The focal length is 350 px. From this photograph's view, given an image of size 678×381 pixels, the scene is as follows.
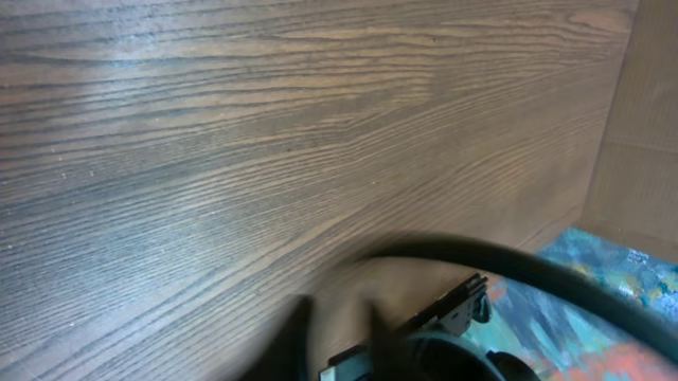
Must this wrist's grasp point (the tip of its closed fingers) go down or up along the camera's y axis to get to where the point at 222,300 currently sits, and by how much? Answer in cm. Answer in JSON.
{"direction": "down", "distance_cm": 5.6}

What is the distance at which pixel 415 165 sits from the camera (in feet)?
1.231

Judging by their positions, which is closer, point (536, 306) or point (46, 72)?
point (46, 72)

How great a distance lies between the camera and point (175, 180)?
231 millimetres

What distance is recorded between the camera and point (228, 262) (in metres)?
0.275

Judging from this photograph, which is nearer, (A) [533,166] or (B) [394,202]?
(B) [394,202]

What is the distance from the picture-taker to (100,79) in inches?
7.45

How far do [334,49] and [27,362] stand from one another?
0.295 m

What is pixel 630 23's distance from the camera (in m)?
0.602

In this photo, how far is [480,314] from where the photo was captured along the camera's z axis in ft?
1.775

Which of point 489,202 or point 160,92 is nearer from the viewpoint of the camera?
point 160,92

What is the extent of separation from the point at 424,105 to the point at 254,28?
190mm

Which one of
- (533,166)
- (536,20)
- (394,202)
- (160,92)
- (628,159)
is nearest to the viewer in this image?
(160,92)

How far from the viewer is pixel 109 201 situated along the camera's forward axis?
0.211 metres

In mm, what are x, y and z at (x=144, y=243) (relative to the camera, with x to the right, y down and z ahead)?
(-132, 36, 232)

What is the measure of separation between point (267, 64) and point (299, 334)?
215mm

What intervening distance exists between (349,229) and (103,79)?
9.13 inches

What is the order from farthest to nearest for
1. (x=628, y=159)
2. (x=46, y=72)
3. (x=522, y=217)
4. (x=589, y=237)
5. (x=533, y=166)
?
(x=589, y=237) > (x=628, y=159) > (x=522, y=217) > (x=533, y=166) > (x=46, y=72)

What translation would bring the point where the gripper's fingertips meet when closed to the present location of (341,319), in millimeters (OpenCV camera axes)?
(3, 109, 288)

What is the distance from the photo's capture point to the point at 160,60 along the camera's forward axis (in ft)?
0.667

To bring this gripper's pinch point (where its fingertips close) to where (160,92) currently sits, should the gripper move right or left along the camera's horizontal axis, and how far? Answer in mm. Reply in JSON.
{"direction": "left", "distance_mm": 109}

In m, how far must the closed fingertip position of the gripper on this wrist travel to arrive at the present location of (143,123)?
0.181

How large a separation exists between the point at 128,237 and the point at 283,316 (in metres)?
0.162

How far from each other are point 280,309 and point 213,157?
0.162 m

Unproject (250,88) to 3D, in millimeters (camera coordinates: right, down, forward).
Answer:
(-63, -72, 242)

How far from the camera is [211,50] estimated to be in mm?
218

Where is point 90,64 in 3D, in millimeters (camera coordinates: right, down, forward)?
(-135, -69, 185)
